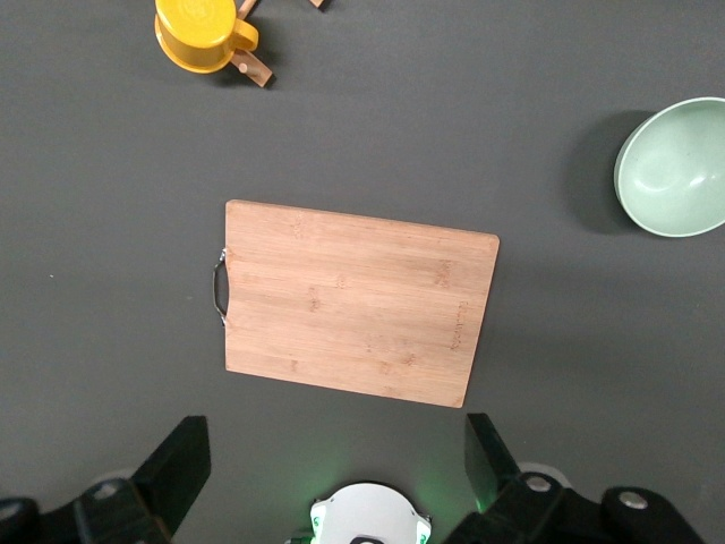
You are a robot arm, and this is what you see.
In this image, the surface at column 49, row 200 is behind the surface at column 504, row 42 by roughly 11.0 cm.
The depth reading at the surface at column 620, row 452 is 59.7 cm.
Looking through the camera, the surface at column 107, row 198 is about 55.9 cm away.
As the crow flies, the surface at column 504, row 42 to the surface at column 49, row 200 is 58.8 cm.
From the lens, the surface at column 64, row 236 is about 58.1 cm away.
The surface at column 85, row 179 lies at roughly 55.3 cm from the camera.
